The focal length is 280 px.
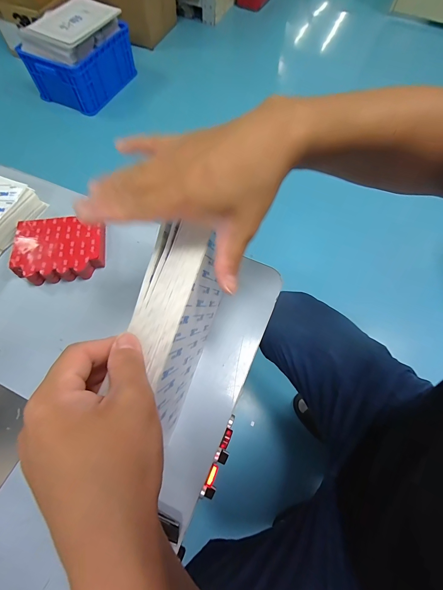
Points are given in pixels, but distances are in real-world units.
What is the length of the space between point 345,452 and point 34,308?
1.659 feet

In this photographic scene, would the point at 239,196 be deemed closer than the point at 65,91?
Yes

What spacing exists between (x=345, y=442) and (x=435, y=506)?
0.127m

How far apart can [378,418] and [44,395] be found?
49.3 centimetres

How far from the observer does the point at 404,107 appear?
223mm

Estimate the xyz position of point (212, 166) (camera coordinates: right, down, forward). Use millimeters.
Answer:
(-6, -88, 195)

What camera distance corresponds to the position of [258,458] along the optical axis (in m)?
0.790

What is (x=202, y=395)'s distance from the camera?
13.15 inches

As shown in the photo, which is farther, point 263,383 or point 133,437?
point 263,383

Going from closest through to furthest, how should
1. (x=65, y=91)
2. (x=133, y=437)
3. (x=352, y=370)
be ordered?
1. (x=133, y=437)
2. (x=352, y=370)
3. (x=65, y=91)

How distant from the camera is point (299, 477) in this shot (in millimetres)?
766

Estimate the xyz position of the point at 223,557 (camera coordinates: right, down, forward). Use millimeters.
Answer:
(3, 459, 496)

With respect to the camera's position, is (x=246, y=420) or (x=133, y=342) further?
(x=246, y=420)

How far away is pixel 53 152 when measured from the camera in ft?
5.144

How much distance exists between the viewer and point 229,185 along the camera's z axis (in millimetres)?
201

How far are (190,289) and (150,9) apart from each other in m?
1.993

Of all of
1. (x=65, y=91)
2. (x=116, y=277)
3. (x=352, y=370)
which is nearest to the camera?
(x=116, y=277)

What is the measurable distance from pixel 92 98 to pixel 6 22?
1.754ft

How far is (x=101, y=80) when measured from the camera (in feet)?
4.336

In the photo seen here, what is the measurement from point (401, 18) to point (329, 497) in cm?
269.2

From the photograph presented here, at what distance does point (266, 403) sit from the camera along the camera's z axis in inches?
33.03

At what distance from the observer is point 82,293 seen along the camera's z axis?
1.196ft

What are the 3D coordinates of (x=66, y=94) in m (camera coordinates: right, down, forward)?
(-0.731, -0.948, 1.342)
